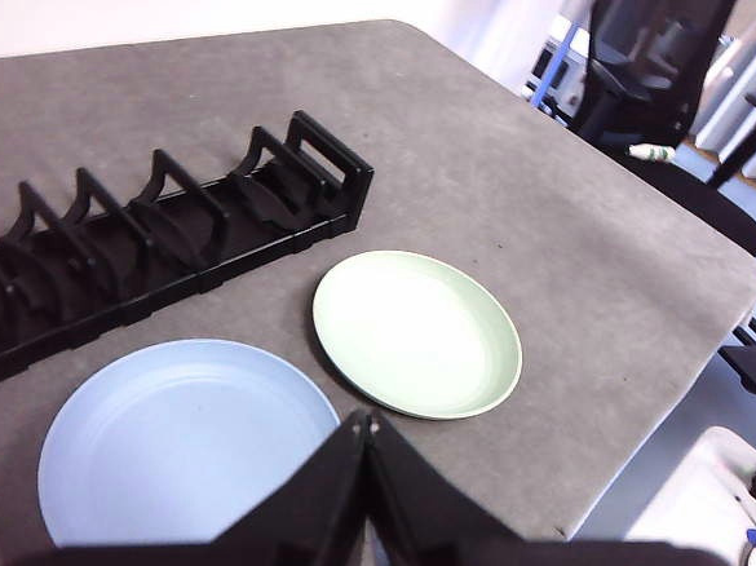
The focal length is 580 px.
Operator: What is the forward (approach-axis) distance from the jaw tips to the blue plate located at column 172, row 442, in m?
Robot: 0.250 meters
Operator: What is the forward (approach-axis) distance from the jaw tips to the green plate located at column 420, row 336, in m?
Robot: 0.401 meters
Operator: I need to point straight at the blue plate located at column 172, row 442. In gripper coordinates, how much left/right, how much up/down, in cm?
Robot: Left: 13.9 centimeters and down: 16.6 centimeters
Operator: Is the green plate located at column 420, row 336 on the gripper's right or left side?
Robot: Right
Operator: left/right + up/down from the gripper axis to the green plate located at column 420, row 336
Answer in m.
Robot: Right: 0.053 meters and down: 0.147 meters
